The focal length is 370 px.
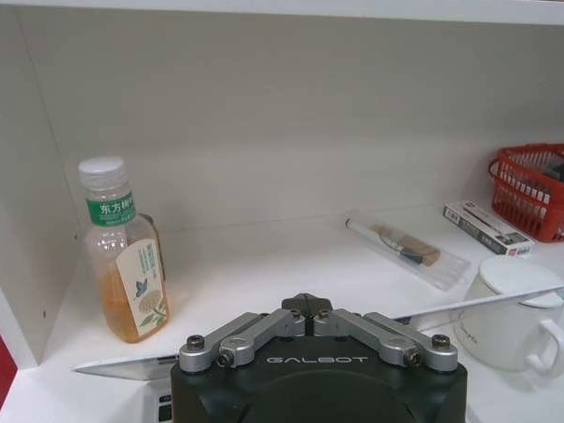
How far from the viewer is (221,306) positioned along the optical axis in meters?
0.433

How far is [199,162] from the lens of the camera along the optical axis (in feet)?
1.727

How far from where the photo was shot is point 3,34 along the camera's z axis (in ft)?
1.200

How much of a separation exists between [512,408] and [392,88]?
0.423 meters

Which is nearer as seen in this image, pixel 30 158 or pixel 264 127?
pixel 30 158

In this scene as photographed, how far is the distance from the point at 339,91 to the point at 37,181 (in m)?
0.395

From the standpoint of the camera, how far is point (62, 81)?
44.0 centimetres

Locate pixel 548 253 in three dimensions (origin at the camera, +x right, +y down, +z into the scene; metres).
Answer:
(0.407, 0.065, 0.549)

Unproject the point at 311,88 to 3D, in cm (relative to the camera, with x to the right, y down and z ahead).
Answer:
(4.2, -17.2, 51.3)

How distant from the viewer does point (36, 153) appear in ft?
1.344

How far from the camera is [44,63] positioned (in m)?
0.427

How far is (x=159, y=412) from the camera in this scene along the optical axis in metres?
0.320

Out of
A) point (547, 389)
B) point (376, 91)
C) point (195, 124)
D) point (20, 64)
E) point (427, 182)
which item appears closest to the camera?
point (547, 389)

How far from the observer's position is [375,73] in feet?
1.714

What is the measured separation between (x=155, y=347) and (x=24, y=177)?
219 mm

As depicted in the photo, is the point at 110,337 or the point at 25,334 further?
the point at 110,337

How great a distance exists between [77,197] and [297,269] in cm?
31.5

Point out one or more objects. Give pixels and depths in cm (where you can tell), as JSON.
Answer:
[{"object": "clear pen case", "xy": [406, 249]}, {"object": "green label", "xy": [112, 211], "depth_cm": 31.1}]
